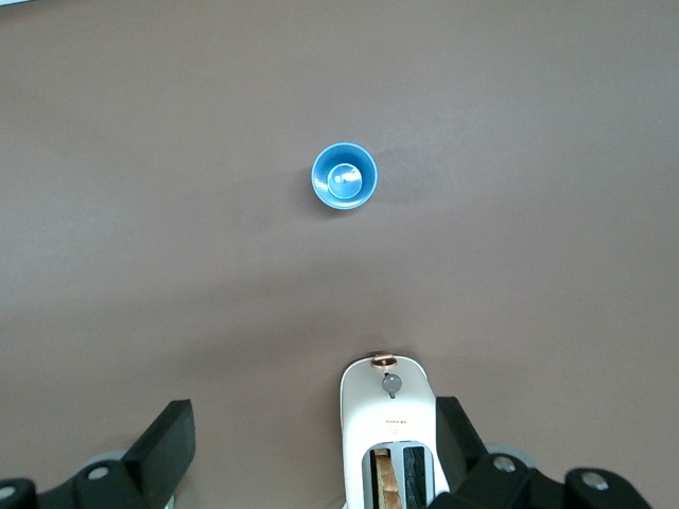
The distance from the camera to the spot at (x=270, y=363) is 25.8 inches.
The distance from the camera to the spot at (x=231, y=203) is 24.6 inches.
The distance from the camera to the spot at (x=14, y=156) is 24.5 inches.
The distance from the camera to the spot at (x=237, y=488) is 27.0 inches.
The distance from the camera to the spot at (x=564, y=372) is 25.4 inches.
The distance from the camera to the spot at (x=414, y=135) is 23.8 inches.
